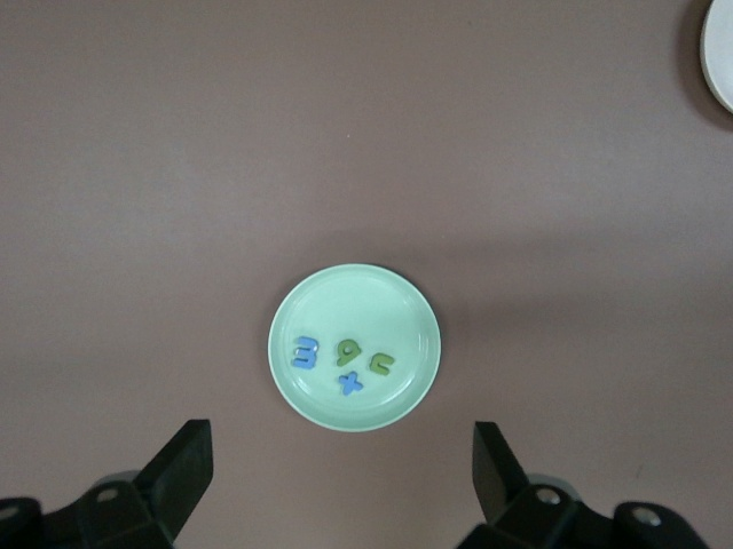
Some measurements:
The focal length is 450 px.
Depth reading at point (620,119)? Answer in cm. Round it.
I'd say 53 cm.
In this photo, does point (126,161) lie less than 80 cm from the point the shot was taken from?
Yes
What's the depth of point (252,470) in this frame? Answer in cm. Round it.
Approximately 55 cm.
